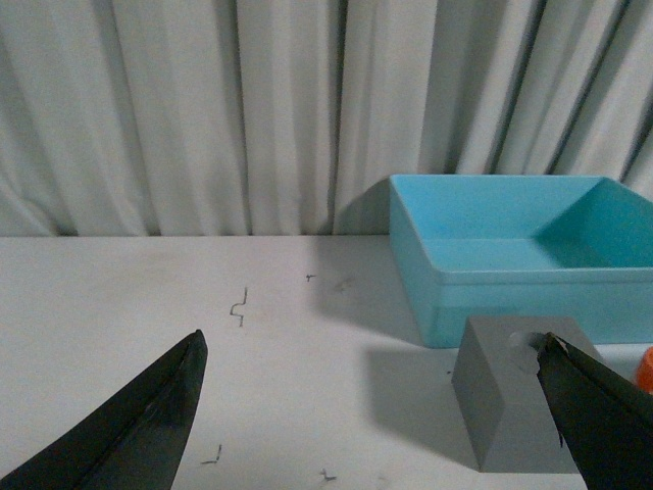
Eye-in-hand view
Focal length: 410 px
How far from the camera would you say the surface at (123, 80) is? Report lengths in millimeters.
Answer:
Around 497 mm.
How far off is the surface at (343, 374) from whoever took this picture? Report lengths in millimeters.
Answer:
Around 395 mm.
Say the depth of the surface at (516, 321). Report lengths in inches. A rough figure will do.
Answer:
Around 13 in.
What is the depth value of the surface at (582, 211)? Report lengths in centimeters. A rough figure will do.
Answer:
Around 60 cm.
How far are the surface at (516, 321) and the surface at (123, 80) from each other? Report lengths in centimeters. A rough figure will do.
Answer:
Around 51 cm.
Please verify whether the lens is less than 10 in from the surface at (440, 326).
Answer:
No.
